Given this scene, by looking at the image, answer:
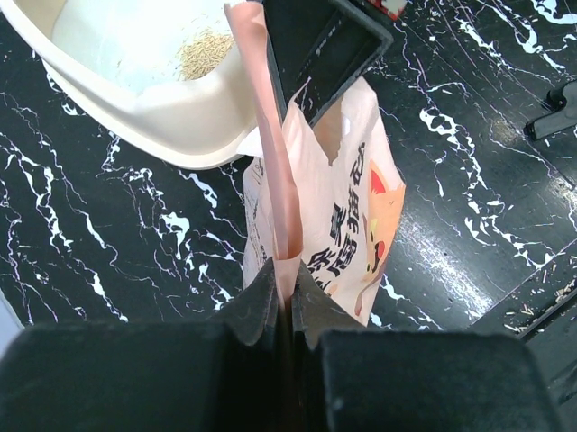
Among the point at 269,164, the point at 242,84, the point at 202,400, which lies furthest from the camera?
the point at 242,84

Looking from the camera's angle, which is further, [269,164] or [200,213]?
[200,213]

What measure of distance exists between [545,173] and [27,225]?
0.615 metres

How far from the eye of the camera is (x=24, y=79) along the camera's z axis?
0.474 m

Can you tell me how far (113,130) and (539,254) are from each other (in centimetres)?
44.8

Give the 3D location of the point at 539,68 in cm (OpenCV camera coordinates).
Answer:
(26.7, -16.1, 37.1)

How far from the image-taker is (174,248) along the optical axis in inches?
16.38

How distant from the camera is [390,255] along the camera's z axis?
1.236 feet

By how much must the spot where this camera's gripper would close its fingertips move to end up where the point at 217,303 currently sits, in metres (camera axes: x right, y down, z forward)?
(-0.080, 0.077, 0.252)

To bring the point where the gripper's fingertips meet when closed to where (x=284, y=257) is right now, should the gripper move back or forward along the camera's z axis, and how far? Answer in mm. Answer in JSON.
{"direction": "back", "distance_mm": 31}

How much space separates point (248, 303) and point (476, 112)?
381mm

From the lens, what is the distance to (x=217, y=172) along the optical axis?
41.7 centimetres

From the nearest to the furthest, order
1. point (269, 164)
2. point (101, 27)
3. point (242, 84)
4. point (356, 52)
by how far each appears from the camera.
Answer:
1. point (269, 164)
2. point (356, 52)
3. point (242, 84)
4. point (101, 27)

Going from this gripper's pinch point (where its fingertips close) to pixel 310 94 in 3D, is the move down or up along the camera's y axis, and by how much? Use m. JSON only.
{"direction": "up", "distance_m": 0.088}

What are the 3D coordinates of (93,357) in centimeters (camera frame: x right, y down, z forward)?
(-1.8, 1.3, 3.2)

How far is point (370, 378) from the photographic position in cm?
3.1

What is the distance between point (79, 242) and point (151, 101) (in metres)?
0.263

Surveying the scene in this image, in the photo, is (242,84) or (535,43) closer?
(242,84)

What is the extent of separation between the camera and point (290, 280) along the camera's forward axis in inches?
4.42

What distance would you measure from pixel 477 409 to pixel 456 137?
39.9cm

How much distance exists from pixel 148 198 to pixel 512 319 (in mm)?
427

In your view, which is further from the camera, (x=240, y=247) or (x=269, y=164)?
(x=240, y=247)

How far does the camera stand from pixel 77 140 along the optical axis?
452 millimetres

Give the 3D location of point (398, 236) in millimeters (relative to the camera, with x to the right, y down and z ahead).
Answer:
(116, 18, 378)

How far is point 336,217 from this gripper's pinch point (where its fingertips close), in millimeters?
40

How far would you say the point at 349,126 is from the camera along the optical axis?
202 millimetres

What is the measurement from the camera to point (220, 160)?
32.8 cm
